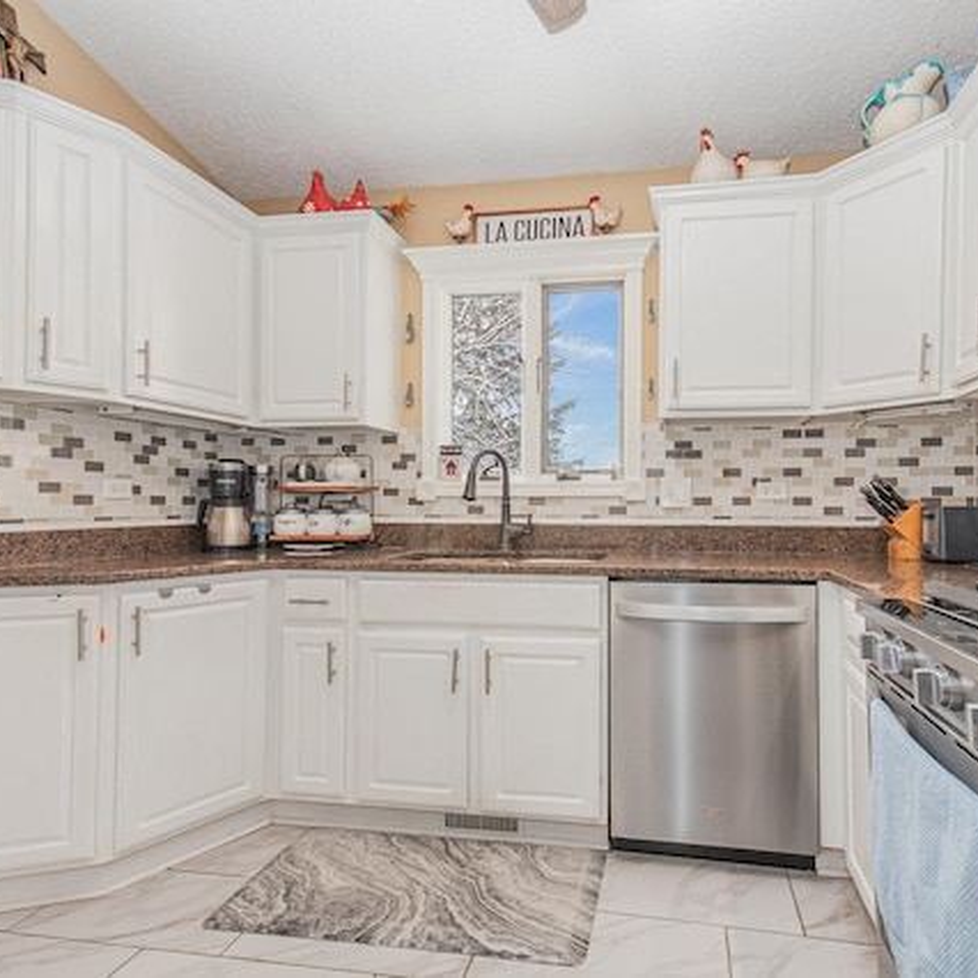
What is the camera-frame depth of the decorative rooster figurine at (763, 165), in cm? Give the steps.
Opposite edges: (734, 165), (791, 165)
Physical span across the line of sight ≈ 20.5 cm
Span in the image = 791 - 734 = 57 px
Focal length ≈ 680 px
Distance = focal length * physical span / span in the image = 680 * 20.5 / 57 = 244.6 cm
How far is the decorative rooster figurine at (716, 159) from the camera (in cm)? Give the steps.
Opposite edges: (706, 126), (706, 183)
Physical span across the line of sight ≈ 21.0 cm
Span in the image = 183 - 126 = 57 px
Distance = focal length * physical span / span in the image = 680 * 21.0 / 57 = 250.5 cm
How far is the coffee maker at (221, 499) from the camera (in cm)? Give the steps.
Opposite edges: (222, 459), (226, 550)
Physical span across the line of sight ≈ 36.4 cm
Span in the image = sqrt((226 - 222)^2 + (550 - 459)^2) = 91 px
Distance = focal length * physical span / span in the image = 680 * 36.4 / 91 = 272.0 cm
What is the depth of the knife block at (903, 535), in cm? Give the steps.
Opposite edges: (910, 502), (910, 563)
Physical span across the line of sight ≈ 20.9 cm
Span in the image = 563 - 502 = 61 px
Distance = focal length * physical span / span in the image = 680 * 20.9 / 61 = 233.0 cm
